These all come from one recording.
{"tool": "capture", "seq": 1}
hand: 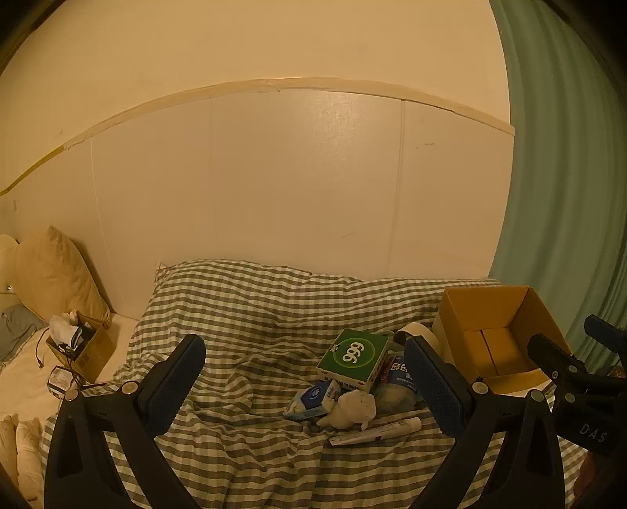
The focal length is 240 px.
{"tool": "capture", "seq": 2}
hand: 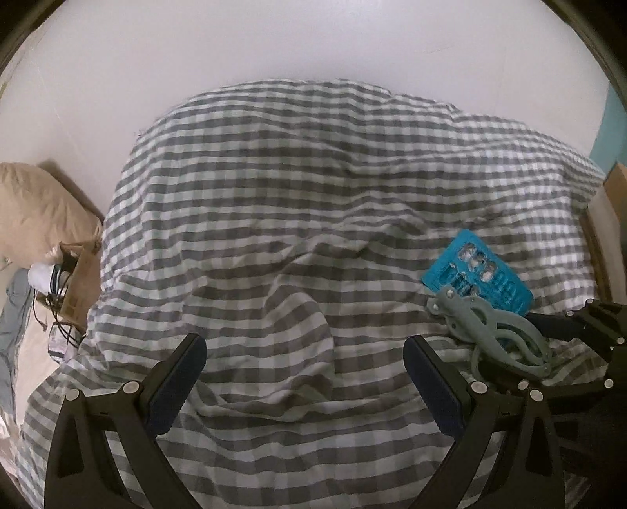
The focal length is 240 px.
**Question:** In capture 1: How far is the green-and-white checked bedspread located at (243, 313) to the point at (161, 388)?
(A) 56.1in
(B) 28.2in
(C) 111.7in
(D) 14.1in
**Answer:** (D)

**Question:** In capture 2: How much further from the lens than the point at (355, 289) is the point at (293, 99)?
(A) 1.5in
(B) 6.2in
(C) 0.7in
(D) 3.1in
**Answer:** (A)

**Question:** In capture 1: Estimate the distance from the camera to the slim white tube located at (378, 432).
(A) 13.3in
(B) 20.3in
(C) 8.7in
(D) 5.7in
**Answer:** (C)

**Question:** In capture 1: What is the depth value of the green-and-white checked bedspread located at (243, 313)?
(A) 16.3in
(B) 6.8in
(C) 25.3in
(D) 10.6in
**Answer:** (A)

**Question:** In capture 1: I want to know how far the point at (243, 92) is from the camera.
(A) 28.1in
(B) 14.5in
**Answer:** (B)

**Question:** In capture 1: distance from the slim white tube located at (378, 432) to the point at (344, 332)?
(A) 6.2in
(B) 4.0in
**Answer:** (A)

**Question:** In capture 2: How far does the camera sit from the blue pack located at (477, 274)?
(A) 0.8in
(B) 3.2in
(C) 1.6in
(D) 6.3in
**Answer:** (D)

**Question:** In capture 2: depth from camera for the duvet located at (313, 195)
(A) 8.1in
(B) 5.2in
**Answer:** (A)

